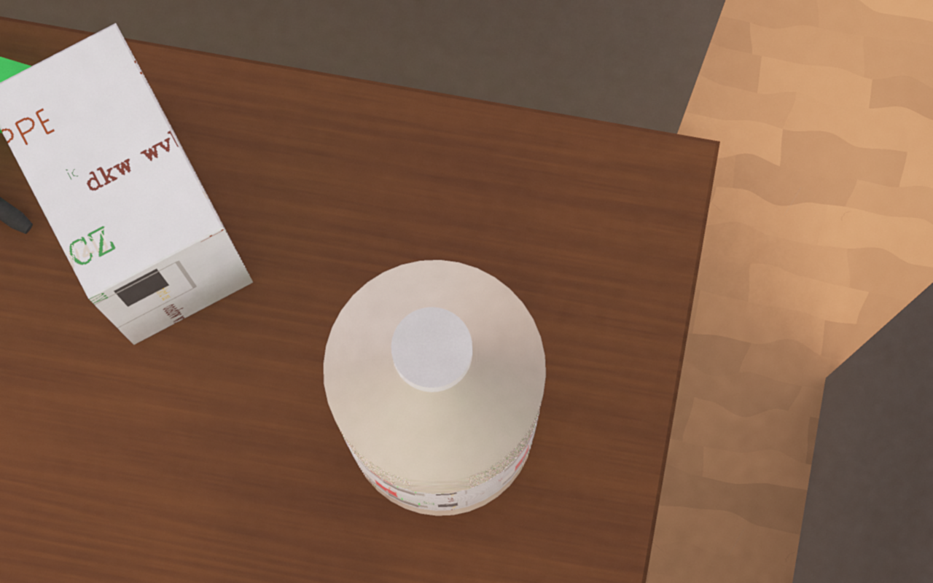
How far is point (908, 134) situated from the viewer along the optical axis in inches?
92.98

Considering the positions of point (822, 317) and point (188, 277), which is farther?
point (822, 317)

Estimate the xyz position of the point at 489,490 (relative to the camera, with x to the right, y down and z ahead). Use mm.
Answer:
(10, 88, 1315)

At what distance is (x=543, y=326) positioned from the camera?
141.4cm

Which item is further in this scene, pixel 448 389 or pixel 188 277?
pixel 188 277

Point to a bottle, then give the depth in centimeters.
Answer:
[436, 385], 109.8 centimeters

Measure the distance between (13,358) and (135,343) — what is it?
5.9cm

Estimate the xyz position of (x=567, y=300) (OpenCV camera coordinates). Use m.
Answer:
(0.048, 0.004, 1.415)

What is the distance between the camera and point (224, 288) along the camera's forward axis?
139.1 cm

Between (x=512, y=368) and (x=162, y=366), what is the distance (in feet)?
1.004

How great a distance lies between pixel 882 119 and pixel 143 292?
1.174 metres

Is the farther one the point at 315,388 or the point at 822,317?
the point at 822,317

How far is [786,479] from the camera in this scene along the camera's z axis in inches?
91.56

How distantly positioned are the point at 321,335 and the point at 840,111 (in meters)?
1.032

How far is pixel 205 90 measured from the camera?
56.28 inches

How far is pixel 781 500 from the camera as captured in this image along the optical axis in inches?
91.47

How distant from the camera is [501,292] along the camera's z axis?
1173mm

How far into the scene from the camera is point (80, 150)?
125.5 cm
